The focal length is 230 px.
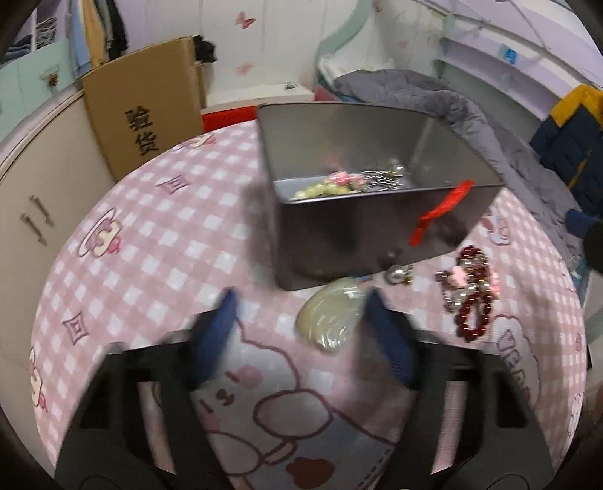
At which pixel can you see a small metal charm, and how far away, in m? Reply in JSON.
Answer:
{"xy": [399, 273], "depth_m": 0.133}

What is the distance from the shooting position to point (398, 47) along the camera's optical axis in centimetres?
128.7

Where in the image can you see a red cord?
(451, 199)

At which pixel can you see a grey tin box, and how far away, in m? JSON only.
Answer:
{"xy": [358, 241], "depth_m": 0.104}

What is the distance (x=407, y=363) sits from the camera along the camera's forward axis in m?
0.067

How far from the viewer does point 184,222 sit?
152mm

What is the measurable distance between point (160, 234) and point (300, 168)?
0.384 ft

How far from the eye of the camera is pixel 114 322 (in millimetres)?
99

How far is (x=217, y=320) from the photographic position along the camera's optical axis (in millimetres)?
84

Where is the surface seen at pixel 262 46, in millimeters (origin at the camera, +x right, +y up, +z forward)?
(-258, 1190, 1118)

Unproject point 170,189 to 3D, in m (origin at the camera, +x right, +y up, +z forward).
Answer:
(-0.113, 0.036, 0.172)

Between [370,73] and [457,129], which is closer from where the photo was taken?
[457,129]

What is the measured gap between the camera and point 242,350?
10.4cm

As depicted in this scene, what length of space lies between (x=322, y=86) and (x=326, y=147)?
1.479m

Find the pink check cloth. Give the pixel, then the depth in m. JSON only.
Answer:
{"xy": [150, 225], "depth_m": 0.148}

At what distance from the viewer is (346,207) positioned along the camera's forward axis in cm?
8.4

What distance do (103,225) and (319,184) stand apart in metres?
0.187

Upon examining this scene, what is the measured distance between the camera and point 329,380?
97 mm

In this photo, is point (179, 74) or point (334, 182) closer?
point (334, 182)

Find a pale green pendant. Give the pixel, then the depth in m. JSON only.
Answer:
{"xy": [332, 320], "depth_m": 0.111}

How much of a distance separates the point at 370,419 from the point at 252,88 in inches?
63.62
